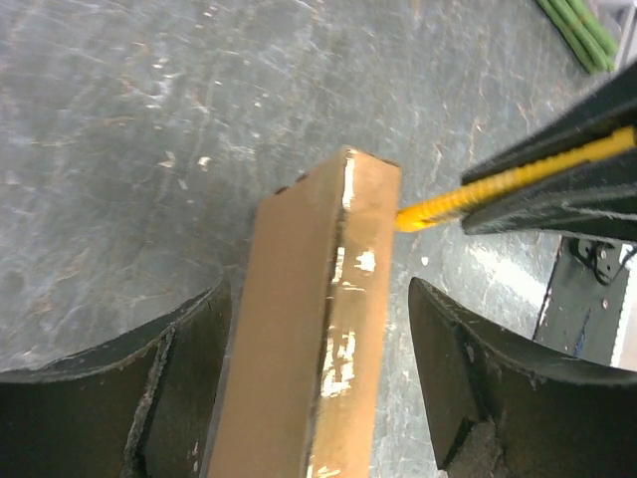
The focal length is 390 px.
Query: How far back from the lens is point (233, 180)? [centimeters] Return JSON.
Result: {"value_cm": 28.8}
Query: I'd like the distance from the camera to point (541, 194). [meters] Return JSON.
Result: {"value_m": 0.139}
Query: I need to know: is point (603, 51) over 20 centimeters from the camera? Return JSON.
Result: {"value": true}
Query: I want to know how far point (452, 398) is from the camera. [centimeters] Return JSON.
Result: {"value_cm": 10.0}
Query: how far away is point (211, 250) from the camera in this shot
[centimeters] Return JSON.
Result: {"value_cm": 27.5}
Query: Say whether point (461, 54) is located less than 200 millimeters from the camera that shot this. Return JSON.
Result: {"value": false}
